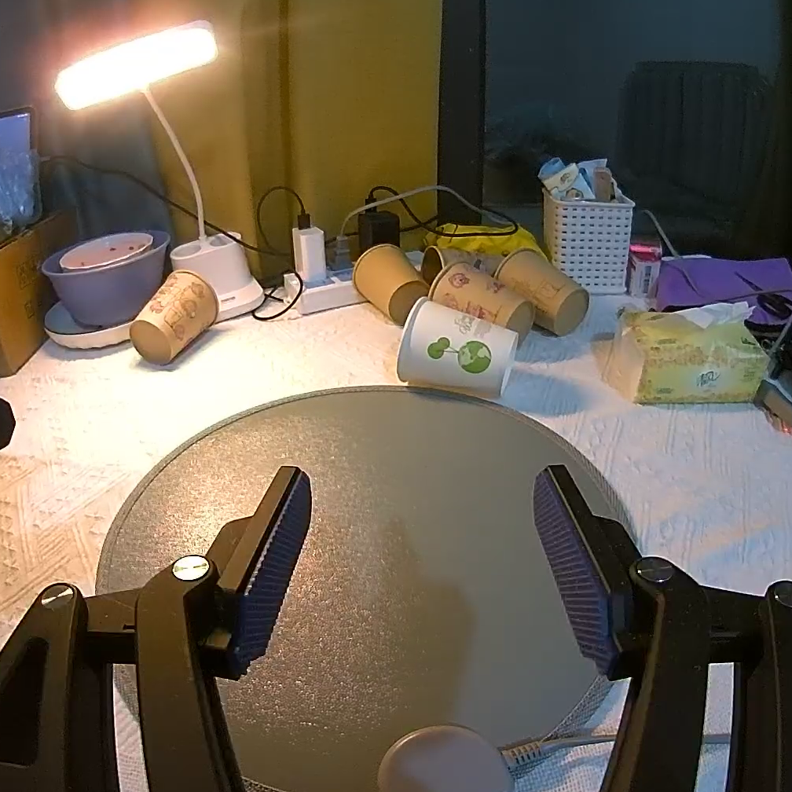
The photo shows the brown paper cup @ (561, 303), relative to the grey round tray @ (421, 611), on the right.
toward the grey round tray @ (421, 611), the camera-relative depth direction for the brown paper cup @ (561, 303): closer
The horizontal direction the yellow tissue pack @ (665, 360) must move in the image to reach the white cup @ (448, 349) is left.
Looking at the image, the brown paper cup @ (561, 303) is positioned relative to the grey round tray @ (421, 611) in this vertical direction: up.
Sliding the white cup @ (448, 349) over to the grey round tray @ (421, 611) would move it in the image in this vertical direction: down.
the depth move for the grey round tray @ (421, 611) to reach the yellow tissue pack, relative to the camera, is farther
